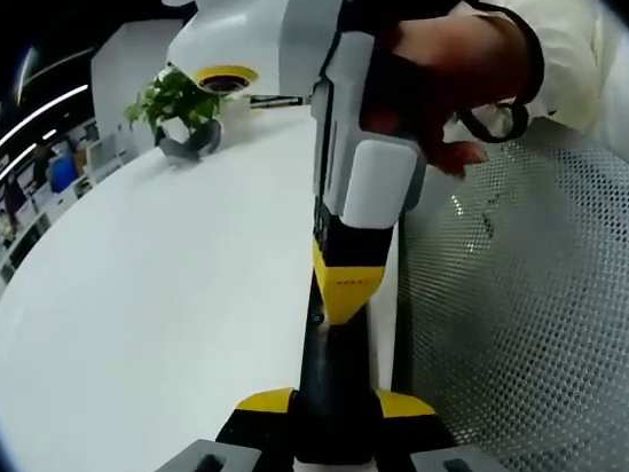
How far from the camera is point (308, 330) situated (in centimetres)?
12.0

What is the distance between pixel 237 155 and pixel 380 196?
0.509m

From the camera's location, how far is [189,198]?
346mm

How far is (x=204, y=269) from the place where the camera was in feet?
0.685

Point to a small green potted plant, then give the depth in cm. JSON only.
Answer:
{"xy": [179, 110], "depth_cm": 51.1}

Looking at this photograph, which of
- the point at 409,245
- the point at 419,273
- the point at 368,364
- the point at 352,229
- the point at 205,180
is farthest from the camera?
the point at 205,180

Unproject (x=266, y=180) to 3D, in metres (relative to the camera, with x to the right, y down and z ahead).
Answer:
(-0.074, -0.086, 0.362)

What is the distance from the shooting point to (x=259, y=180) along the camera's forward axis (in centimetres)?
36.4

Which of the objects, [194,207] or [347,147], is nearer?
[347,147]

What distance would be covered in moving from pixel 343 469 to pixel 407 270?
159 millimetres

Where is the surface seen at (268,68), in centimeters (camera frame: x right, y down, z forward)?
(-1.9, -6.7, 7.8)

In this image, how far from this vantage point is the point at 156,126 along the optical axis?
552 mm

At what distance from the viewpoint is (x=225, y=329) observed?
155mm

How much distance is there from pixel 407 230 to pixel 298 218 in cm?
11.5

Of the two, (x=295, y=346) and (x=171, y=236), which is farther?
(x=171, y=236)

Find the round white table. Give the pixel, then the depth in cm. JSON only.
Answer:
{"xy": [154, 319], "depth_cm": 16.4}

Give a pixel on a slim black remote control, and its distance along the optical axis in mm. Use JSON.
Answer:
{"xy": [332, 376], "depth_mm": 98}

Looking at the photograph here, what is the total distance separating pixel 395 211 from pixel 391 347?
98mm

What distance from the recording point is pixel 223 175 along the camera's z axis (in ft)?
1.335

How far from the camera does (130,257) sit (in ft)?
0.793
